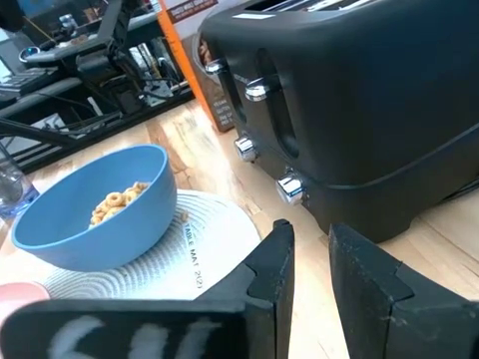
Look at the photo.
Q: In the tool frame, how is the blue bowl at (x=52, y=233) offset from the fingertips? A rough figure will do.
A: left: 0.24 meters, down: 0.10 meters and forward: 0.18 meters
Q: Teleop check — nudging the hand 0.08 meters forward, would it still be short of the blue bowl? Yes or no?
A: yes
